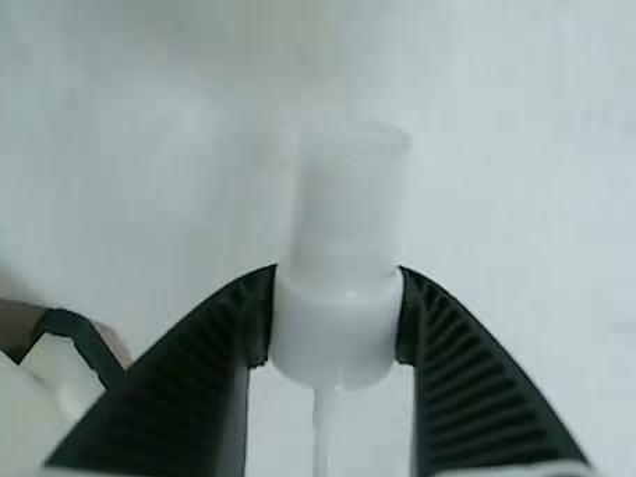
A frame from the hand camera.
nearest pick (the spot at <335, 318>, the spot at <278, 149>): the spot at <335, 318>
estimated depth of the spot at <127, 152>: 18 centimeters
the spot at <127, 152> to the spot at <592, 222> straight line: 13 centimeters
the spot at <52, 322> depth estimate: 21 centimeters
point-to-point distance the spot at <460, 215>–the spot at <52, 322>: 13 centimeters
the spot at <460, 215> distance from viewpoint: 17 centimeters
